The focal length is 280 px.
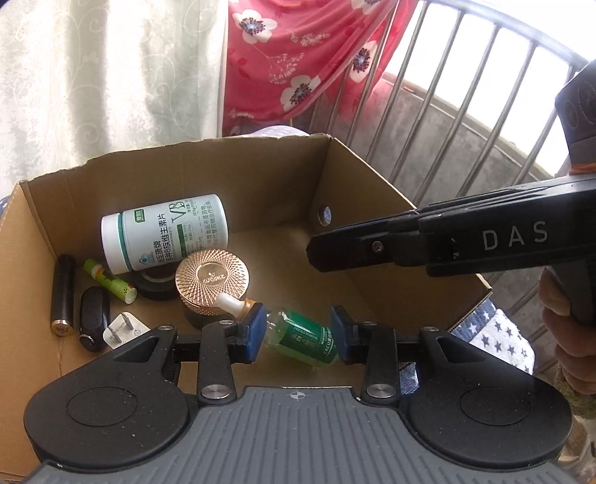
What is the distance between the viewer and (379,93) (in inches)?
39.53

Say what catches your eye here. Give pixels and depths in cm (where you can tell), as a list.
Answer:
- gold-lidded jar (212, 277): 18.6 cm
- green dropper bottle (304, 335): 18.0 cm
- green tube (110, 279): 19.9 cm
- black key fob (93, 324): 16.5 cm
- white plug (124, 329)
- open box (268, 164): 26.2 cm

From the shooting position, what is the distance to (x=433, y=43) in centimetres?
71.7

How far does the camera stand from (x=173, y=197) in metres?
0.241

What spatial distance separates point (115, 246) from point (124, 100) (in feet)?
2.313

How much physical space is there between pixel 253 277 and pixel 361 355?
0.567 feet

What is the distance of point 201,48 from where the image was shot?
729 mm

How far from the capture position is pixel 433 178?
0.944 metres

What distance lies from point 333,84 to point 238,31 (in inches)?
19.51

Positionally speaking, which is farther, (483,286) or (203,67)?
(203,67)

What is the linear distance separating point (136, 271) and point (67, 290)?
0.229 feet

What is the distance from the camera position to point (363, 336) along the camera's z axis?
3.90 inches

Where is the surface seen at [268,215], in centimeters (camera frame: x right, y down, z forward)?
(-3.3, -3.4, 30.3)

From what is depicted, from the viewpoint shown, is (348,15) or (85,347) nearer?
(85,347)

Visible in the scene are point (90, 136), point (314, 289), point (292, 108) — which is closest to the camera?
point (314, 289)

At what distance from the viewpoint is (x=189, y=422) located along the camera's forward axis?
50 millimetres

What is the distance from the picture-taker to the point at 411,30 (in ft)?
2.474

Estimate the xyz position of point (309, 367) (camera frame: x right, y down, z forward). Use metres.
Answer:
(0.008, 0.095, 0.206)
